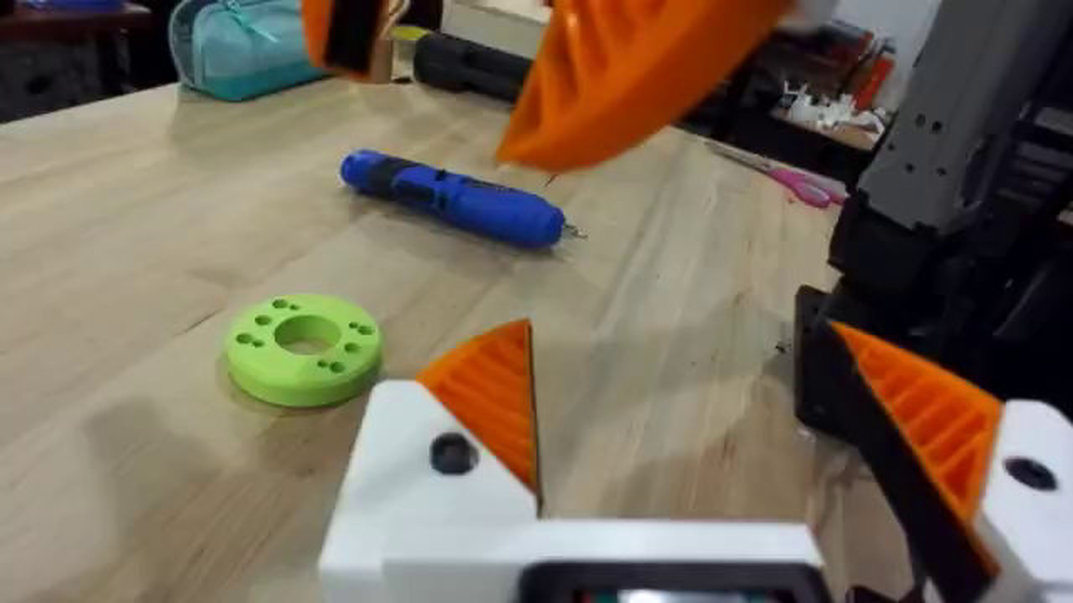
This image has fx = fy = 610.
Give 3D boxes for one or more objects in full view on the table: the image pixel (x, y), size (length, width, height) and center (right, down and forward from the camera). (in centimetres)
1. green plastic ring: [285, 350], [8.7, 8.0, 2.1], [-14.1, 3.3, 37.4] cm

